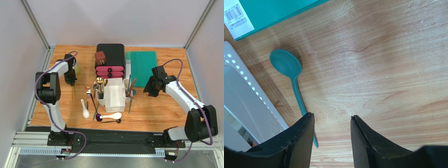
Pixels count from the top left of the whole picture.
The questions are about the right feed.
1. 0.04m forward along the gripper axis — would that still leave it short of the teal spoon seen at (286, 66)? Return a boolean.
True
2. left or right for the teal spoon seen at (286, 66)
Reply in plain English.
Left, no doubt.
